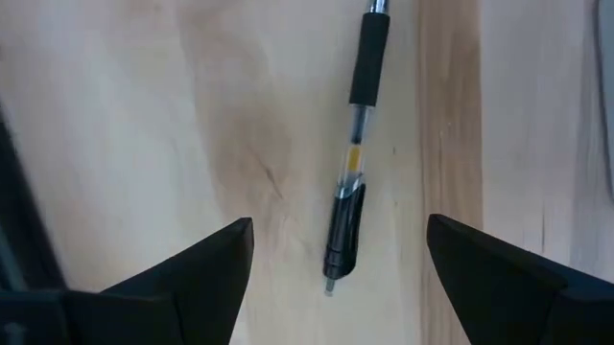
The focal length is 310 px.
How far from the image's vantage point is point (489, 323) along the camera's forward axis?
7.5cm

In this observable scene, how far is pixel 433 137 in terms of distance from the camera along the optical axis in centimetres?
14.7

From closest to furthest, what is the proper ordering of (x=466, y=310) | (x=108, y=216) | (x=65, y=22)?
(x=466, y=310), (x=65, y=22), (x=108, y=216)

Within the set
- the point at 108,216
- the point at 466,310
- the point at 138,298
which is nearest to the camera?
the point at 138,298

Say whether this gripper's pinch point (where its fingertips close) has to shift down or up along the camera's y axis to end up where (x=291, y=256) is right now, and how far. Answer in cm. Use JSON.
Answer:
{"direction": "down", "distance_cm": 2.4}

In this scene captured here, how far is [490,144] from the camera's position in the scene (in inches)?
5.77

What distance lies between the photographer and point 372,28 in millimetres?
129

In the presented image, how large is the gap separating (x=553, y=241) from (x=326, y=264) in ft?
0.379

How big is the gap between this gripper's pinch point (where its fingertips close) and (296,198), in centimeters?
5.1

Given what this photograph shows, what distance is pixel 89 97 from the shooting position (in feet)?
0.493

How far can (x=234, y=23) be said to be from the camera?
14.0cm

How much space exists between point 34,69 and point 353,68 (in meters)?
0.153

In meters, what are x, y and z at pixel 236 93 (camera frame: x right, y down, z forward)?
(-0.035, -0.039, 0.147)

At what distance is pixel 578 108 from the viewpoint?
0.141 meters

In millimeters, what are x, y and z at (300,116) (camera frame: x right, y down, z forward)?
(-4, -28, 148)

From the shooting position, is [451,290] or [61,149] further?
[61,149]

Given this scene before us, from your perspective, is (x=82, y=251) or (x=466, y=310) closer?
(x=466, y=310)

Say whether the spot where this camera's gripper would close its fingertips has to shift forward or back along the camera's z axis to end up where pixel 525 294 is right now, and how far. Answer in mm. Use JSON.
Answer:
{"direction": "back", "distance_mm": 46}

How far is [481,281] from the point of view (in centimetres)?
7.7

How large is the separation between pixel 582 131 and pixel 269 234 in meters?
0.158

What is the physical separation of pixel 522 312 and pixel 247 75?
0.434 ft

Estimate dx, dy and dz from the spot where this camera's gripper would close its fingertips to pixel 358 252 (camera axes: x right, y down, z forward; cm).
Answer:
(1.5, 2.1, 5.3)

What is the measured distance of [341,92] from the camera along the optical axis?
14.4cm

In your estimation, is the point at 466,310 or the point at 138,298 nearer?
the point at 138,298

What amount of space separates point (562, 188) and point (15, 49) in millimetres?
271

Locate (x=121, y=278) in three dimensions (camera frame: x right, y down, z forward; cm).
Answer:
(-10.6, 5.8, 17.3)
